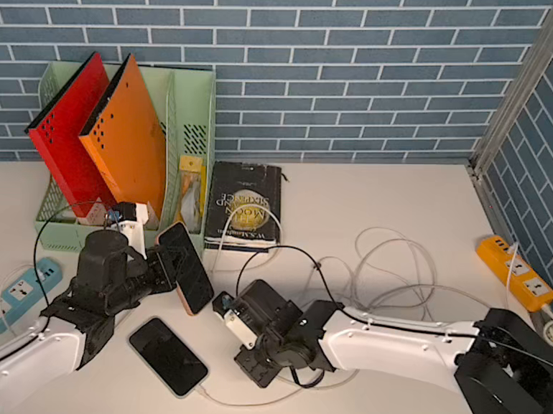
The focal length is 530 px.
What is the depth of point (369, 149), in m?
1.250
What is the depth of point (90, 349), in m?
0.653
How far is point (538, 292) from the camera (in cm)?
98.8
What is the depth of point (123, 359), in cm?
92.6
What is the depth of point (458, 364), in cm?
48.3
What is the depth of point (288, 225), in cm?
111.7
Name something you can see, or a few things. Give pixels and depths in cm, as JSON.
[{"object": "phone with blue case", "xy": [179, 368], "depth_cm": 91.1}, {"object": "black book", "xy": [244, 215], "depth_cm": 110.2}, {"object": "red folder", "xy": [55, 133], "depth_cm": 88.7}, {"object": "green plastic file organizer", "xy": [56, 219], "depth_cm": 111.4}, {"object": "orange power strip", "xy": [498, 254], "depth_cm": 104.4}, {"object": "orange folder", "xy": [118, 133], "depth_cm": 88.6}]
